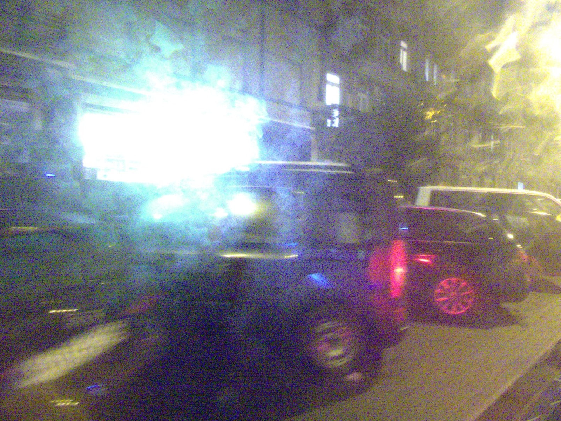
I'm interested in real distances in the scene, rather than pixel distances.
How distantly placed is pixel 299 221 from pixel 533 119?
42811 millimetres

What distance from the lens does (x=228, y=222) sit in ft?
10.9

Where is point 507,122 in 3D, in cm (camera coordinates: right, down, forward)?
(2031, -752, 3066)

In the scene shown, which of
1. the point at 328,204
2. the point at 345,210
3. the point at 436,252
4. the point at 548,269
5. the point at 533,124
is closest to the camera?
the point at 345,210

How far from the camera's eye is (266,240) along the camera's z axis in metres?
3.40

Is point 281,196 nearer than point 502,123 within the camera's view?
Yes

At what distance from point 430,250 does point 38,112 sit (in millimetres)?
9704

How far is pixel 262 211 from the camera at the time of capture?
3338mm

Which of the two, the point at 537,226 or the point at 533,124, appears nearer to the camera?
the point at 537,226

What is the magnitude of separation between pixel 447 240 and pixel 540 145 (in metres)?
42.2

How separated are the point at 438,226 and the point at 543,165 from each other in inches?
1613

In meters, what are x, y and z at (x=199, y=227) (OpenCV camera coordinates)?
(-0.79, 0.16, 3.39)

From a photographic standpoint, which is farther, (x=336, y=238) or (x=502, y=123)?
(x=502, y=123)

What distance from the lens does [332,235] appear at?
3399 millimetres

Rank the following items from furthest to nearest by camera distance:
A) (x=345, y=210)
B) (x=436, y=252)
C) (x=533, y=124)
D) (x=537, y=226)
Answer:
(x=533, y=124) > (x=537, y=226) > (x=436, y=252) > (x=345, y=210)

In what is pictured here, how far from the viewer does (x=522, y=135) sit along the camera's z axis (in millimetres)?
32726

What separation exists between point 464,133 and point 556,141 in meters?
21.2

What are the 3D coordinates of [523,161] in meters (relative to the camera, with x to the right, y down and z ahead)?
(21.59, -4.13, 30.48)

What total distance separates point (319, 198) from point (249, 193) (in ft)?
2.21

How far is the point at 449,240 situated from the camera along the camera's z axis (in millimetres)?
4842

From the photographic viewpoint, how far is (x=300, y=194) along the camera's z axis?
3.19m

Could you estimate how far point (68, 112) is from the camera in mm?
9670

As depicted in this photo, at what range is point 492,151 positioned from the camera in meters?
26.3
